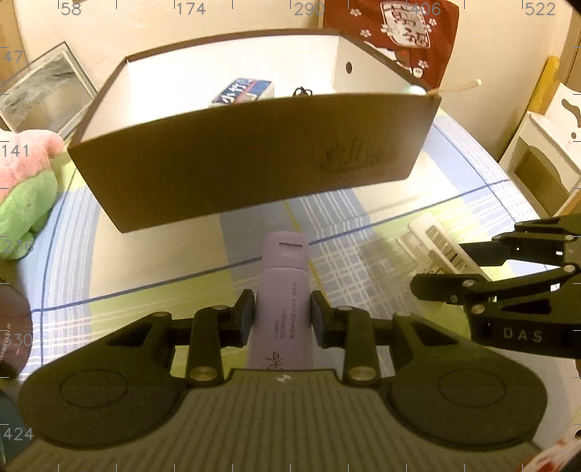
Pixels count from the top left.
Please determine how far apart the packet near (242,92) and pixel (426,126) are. Approximately 8.2 inches
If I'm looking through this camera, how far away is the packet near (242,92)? Approximately 11.1 inches
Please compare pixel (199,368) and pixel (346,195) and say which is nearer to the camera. Pixel (199,368)
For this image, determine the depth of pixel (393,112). Approximately 8.5 inches
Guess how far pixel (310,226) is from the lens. Approximately 10.4 inches
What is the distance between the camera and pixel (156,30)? Approximately 14.9 inches
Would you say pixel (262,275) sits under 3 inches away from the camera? No
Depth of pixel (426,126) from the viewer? Approximately 9.5 inches
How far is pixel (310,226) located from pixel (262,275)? Approximately 5.2 inches
